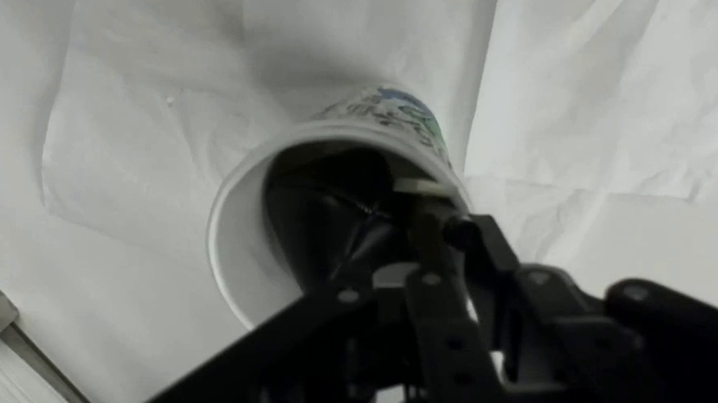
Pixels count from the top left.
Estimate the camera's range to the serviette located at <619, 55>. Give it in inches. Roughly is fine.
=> 11
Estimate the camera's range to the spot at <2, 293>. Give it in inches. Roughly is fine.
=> 15
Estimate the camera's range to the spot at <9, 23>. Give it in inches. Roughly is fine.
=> 12
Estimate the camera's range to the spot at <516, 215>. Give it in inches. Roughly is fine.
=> 12
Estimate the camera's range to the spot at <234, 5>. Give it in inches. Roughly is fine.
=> 11
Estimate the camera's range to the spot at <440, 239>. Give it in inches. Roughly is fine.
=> 6
